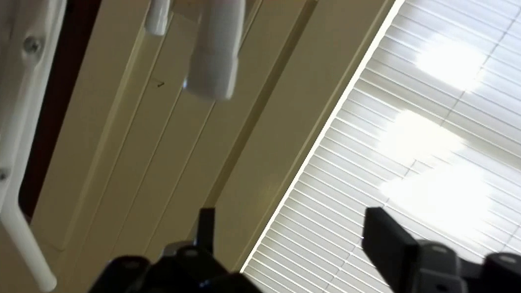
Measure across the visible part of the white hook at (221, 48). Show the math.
Actual span ≈ 1.6 cm
Endpoints: (196, 42), (238, 52)
Apparent span = √((238 - 196)² + (52 - 42)²) = 43 px
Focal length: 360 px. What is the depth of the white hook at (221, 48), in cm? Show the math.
Distance from the camera = focal length · actual span / apparent span = 360 · 1.6 / 43 = 13.4 cm
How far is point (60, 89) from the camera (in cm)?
92.3
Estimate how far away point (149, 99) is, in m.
0.852
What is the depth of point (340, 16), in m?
0.691
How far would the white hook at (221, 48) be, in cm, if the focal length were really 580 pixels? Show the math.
Distance from the camera = focal length · actual span / apparent span = 580 · 1.6 / 43 = 21.6 cm
